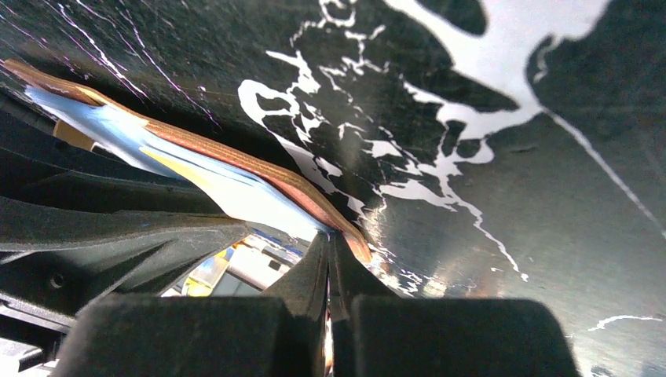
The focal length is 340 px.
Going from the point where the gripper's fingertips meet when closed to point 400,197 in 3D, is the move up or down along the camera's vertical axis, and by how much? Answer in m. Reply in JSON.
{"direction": "up", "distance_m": 0.018}

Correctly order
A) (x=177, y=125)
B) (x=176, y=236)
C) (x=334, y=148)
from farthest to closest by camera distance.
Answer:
(x=176, y=236) > (x=177, y=125) > (x=334, y=148)

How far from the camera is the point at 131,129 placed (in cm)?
12.3

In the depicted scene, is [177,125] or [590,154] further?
[177,125]

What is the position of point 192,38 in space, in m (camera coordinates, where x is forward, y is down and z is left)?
(0.062, -0.028, 0.026)

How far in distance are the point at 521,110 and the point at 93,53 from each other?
4.33 inches

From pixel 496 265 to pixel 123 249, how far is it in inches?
5.74

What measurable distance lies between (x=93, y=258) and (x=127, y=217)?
0.085ft

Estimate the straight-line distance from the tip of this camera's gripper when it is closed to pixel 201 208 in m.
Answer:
0.063

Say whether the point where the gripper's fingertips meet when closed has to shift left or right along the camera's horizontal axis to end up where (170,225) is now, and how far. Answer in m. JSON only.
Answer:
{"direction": "left", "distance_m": 0.067}

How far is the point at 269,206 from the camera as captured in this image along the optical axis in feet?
0.418

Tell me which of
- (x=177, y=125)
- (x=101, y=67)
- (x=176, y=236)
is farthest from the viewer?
(x=176, y=236)

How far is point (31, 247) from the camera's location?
0.110 meters

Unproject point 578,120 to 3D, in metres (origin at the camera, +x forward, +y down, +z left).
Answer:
(0.038, -0.008, -0.027)

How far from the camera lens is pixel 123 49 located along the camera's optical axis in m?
0.083

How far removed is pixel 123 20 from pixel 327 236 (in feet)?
0.303

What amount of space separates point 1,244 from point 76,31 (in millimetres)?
70

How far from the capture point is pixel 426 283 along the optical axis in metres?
0.175

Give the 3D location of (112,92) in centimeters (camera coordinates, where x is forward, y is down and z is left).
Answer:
(12.6, -3.7, 8.2)

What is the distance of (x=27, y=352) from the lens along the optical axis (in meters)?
0.136

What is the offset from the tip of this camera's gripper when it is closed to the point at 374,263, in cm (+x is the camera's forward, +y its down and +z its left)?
(4.5, 2.2, -2.5)

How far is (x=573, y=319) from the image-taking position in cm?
10.7

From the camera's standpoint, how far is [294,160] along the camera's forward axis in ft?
0.318

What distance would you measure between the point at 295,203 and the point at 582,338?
11.8 centimetres

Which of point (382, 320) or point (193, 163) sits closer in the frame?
point (382, 320)

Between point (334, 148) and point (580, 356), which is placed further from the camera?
point (580, 356)

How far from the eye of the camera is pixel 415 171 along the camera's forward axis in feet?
0.222
